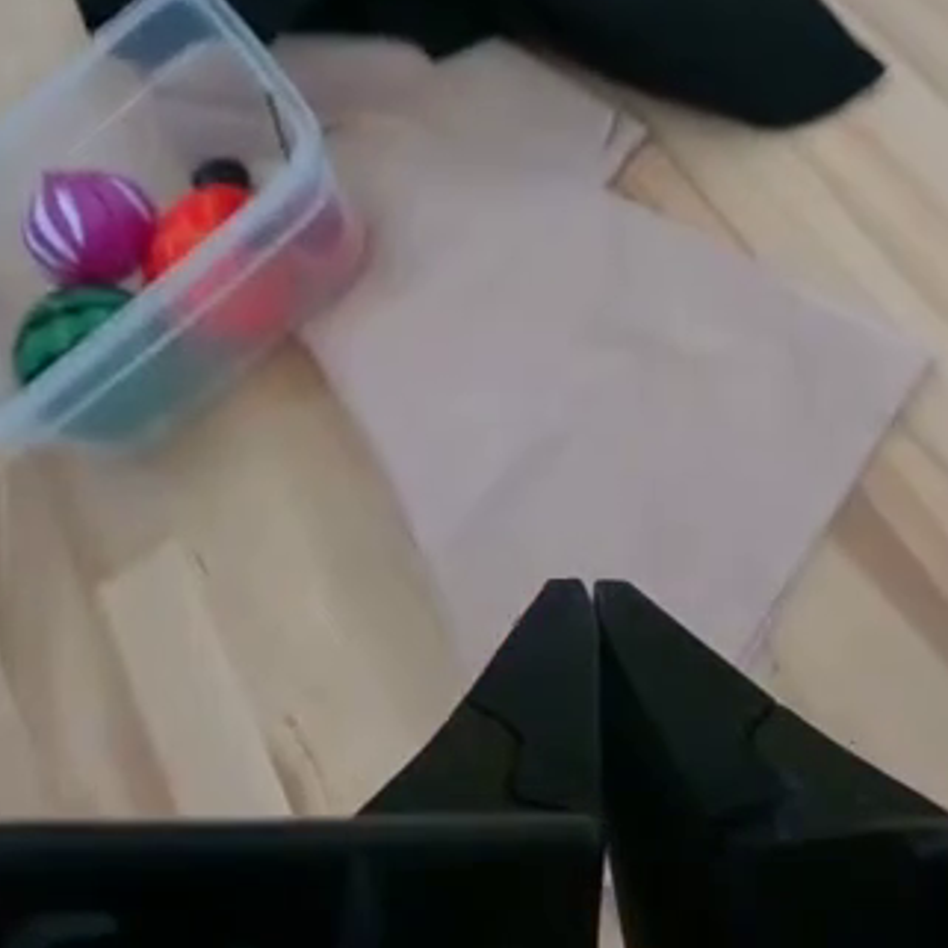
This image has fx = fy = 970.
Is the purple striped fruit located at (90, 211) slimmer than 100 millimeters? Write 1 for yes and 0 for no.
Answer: 1
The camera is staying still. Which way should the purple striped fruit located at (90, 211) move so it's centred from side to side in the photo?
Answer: Right.
